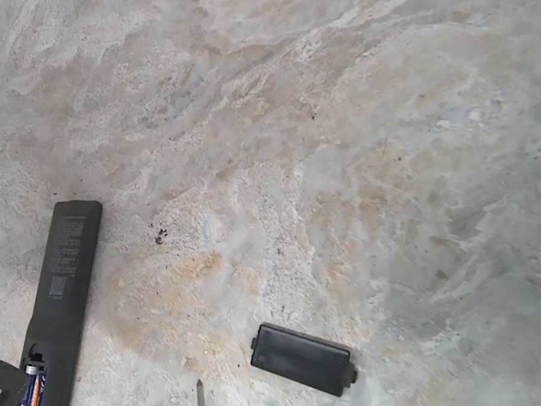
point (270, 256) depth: 26 cm.
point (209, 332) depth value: 25 cm.
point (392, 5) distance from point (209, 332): 24 cm.
